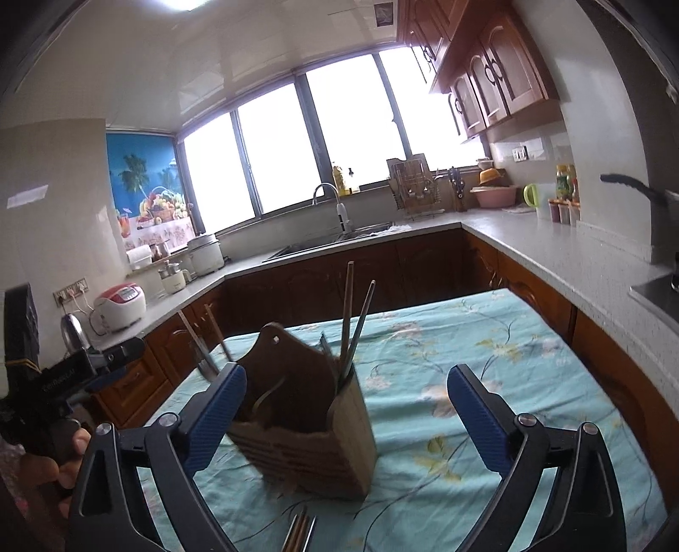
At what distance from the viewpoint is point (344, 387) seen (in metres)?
0.19

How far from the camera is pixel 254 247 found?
1.91m

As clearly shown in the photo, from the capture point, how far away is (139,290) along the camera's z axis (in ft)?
3.32

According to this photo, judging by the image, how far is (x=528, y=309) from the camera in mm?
404

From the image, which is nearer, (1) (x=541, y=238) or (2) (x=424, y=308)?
(2) (x=424, y=308)

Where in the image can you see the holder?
[309, 429]

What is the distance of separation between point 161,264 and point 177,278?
0.761 feet

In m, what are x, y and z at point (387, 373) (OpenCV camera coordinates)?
(0.065, 0.123, 0.377)

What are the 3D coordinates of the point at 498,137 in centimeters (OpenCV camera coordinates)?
(95.9, -95.6, 120.9)

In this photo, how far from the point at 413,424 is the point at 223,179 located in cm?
218.9

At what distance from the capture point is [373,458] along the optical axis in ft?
0.76

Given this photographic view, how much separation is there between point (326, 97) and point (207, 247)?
1390 millimetres

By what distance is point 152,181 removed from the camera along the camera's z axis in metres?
1.50

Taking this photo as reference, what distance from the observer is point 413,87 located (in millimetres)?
1386

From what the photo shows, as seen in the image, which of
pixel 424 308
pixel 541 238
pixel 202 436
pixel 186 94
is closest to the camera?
pixel 202 436

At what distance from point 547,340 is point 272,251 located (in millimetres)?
1751

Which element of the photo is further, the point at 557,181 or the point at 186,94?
the point at 186,94

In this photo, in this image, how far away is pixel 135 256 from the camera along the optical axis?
1.26m
